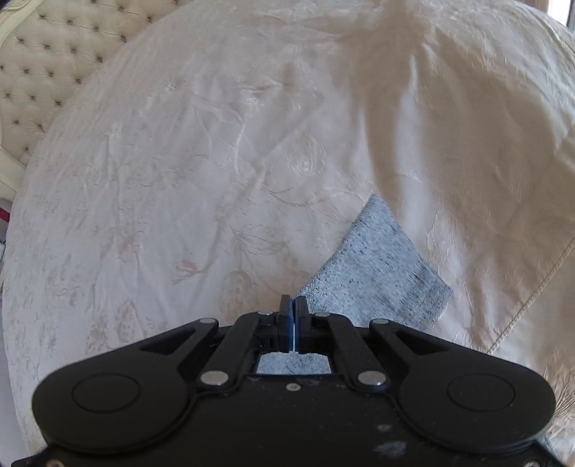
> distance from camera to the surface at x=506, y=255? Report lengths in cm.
Estimated at 21.3 centimeters.
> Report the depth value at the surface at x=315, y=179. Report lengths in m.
Estimated at 0.324 meters.
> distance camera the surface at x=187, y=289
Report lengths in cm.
Close to 32.4 centimeters.
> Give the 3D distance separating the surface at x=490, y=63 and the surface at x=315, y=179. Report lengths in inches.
10.7 inches
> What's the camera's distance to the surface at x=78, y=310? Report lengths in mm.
It's about 357 millimeters away.
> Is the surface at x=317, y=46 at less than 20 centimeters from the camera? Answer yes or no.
No
